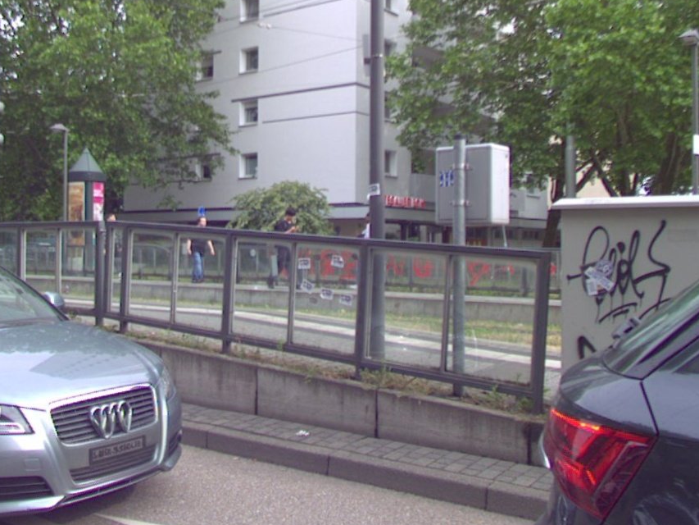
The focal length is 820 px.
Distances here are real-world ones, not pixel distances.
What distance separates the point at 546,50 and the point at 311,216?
11.1 metres

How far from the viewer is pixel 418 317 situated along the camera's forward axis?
14.9 meters

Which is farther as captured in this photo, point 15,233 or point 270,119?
point 270,119

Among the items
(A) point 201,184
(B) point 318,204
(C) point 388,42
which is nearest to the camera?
(C) point 388,42

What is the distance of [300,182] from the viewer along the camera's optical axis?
136 ft

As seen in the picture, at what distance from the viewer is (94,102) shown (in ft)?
125

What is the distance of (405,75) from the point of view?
1395 inches

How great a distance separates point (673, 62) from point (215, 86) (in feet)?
80.6

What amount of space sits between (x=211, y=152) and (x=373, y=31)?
39.5 m

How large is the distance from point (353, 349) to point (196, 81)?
40907mm

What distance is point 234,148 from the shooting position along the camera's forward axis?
43.6 metres

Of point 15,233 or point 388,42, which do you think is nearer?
point 388,42

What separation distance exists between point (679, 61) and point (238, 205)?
17.9m

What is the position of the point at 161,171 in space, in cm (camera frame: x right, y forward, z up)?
(-1093, 4655, 517)

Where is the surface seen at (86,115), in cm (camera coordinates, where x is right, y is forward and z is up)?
(-1124, 3370, 614)

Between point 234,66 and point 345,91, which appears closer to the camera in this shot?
point 345,91

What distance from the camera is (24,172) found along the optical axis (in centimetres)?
4713

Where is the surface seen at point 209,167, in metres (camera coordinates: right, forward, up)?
(-7.01, 40.27, 4.60)

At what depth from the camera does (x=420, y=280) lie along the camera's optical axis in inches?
702

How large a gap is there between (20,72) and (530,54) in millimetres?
22483

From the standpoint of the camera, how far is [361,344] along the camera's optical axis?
6650 millimetres

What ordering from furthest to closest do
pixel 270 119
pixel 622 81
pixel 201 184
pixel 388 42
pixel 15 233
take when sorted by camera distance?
1. pixel 201 184
2. pixel 270 119
3. pixel 622 81
4. pixel 15 233
5. pixel 388 42

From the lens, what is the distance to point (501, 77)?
34.2 meters
